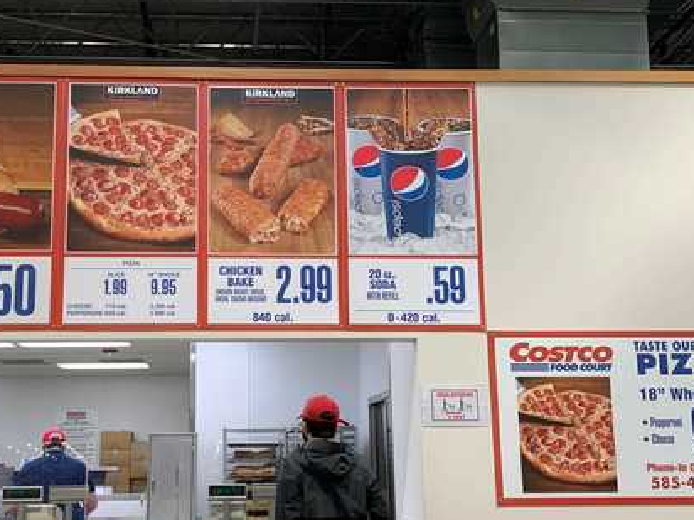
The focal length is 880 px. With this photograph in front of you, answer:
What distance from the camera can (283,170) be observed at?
4.62 meters

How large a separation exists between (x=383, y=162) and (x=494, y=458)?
1635 mm

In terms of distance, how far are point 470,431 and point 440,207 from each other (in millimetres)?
1172

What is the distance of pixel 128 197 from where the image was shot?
177 inches

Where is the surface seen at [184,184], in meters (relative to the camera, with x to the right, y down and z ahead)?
(-0.85, -0.39, 4.55)

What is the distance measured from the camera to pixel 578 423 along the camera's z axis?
4.55 meters

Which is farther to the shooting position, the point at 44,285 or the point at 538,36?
the point at 538,36

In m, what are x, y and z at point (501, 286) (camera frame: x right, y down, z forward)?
(0.79, 0.14, 4.65)

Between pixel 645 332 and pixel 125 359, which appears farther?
pixel 125 359

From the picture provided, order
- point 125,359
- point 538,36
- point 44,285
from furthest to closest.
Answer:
point 125,359 > point 538,36 > point 44,285

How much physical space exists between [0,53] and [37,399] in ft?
15.4

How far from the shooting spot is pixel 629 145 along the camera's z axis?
4.91 meters

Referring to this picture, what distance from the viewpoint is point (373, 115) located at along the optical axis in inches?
187

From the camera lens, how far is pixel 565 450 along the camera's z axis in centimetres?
451

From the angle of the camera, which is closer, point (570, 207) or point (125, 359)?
point (570, 207)

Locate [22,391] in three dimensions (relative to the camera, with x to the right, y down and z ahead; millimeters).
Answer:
(-4557, 1844, 11918)

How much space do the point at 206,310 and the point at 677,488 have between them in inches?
100

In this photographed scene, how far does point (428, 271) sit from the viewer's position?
461cm

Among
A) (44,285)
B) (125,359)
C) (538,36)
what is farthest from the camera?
(125,359)

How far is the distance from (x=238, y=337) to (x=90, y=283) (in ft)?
2.62

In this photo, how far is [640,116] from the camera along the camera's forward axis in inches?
195

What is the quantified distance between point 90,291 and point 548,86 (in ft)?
8.81

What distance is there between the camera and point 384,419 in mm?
7177
